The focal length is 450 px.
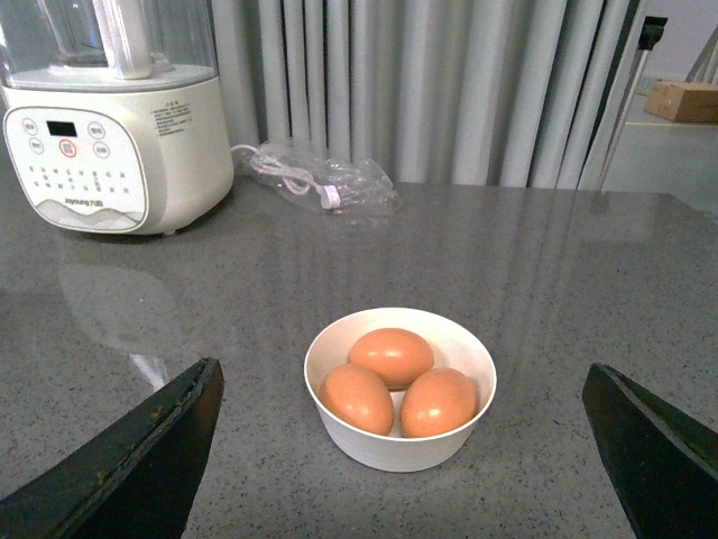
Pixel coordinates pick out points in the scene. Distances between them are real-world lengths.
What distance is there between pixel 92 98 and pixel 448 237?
407mm

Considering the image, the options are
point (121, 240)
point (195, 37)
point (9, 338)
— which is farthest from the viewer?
point (195, 37)

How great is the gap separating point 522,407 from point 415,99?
1.648 feet

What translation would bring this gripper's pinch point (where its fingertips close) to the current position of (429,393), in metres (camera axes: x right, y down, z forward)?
(0.032, 0.046, 0.159)

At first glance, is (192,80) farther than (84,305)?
Yes

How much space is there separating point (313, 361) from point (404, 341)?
62mm

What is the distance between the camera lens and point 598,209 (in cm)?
63.3

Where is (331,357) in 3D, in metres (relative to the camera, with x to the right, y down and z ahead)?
(-0.019, 0.056, 0.305)

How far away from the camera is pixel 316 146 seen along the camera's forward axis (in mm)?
701

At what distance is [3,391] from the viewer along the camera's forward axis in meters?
0.32

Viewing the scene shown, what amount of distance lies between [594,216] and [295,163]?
43.4 centimetres

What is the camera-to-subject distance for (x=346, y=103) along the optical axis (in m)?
0.67

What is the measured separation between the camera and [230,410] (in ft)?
1.00

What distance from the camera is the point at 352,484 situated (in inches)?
10.14

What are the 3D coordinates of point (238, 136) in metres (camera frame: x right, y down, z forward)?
(-0.191, -0.218, 0.701)

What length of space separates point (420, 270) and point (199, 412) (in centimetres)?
40.5

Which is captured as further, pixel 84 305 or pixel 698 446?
pixel 84 305

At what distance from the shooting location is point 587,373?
0.34 m

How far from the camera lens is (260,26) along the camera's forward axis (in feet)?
2.02

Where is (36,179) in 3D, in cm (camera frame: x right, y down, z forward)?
(-34.7, -10.3, 47.5)

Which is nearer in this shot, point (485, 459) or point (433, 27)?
point (485, 459)

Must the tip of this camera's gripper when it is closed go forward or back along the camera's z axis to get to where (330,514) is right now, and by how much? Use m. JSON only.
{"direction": "forward", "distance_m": 0.141}

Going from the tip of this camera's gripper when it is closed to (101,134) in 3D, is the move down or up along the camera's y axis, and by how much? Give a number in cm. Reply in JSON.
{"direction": "up", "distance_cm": 16.2}

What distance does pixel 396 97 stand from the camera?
685 mm

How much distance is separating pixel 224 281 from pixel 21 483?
23.5cm

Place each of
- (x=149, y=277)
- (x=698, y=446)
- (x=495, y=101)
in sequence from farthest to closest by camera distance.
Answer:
(x=495, y=101)
(x=149, y=277)
(x=698, y=446)

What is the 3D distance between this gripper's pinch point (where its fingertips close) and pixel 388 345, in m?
0.20
